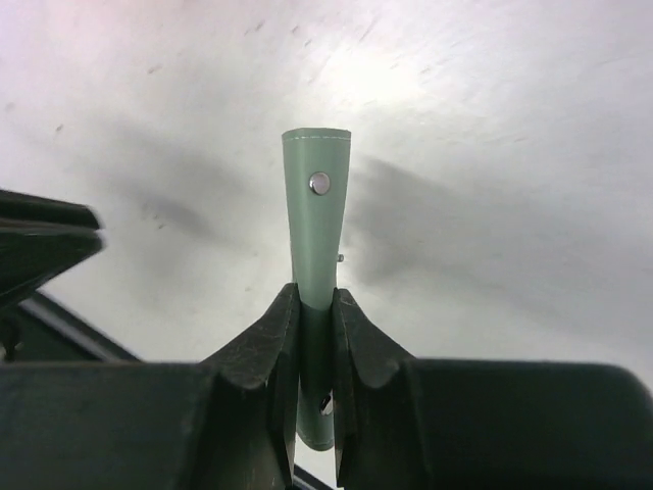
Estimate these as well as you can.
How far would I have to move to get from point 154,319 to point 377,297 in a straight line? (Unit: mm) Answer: 178mm
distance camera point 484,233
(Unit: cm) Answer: 22.7cm
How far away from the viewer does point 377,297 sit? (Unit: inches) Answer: 10.0in
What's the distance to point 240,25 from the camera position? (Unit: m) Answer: 0.247m
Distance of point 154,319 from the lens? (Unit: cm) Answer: 31.2cm
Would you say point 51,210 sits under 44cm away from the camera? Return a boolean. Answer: true
